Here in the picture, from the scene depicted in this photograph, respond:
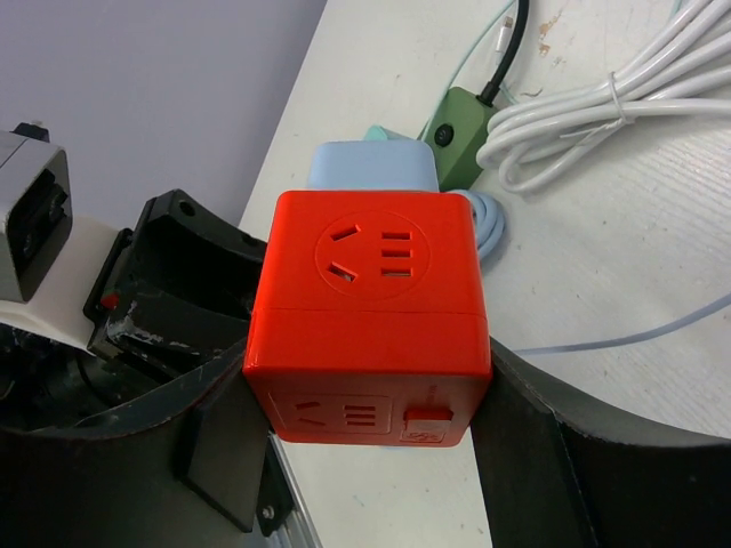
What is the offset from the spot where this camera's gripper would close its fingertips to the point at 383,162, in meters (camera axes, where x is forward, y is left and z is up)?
(0.006, -0.004, 0.059)

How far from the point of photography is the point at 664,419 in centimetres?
22.5

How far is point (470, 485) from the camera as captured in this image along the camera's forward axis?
31.2 cm

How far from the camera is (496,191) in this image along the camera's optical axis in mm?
309

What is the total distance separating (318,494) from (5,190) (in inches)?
16.04

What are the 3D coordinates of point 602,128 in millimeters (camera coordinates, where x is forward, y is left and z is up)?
(231, -118, 79)

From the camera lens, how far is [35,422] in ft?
0.697

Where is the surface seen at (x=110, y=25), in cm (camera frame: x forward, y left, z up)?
(45.5, 27.1, 26.2)

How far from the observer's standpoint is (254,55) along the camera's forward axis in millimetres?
533

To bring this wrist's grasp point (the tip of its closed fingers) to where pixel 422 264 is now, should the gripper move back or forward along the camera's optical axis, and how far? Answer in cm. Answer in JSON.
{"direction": "back", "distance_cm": 2.9}

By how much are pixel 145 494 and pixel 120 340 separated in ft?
0.357

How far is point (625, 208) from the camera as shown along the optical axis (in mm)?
245

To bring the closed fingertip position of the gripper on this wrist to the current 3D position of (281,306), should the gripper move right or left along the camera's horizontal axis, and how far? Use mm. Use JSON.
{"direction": "left", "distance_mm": 22}

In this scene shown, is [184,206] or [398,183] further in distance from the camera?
[184,206]

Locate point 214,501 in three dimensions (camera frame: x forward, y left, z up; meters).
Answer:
(0.087, 0.031, -0.043)

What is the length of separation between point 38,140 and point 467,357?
0.153m

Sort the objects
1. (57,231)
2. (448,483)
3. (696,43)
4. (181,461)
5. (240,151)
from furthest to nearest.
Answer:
(240,151)
(448,483)
(696,43)
(57,231)
(181,461)

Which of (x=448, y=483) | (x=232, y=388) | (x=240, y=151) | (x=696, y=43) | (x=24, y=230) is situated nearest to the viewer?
(x=232, y=388)

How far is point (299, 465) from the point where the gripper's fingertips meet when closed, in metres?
0.384

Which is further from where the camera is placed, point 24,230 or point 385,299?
point 24,230

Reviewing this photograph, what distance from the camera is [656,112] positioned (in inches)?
8.52

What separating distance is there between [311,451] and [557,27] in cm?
42.6

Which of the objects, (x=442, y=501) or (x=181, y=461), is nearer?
(x=181, y=461)

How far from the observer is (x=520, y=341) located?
0.289 metres

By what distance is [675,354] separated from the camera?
0.731ft

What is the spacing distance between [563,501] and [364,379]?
5.1 cm

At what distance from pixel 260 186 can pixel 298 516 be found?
398mm
